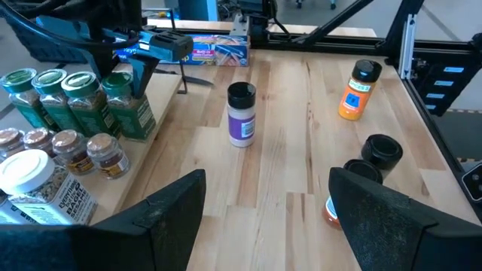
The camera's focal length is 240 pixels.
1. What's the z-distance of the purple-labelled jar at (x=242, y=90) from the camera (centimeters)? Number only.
37.9
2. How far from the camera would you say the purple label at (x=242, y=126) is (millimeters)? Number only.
410
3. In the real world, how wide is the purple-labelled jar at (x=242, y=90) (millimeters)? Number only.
43
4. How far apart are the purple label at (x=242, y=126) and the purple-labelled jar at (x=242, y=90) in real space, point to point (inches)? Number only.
2.5
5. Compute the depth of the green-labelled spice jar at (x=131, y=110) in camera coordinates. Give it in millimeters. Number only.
346
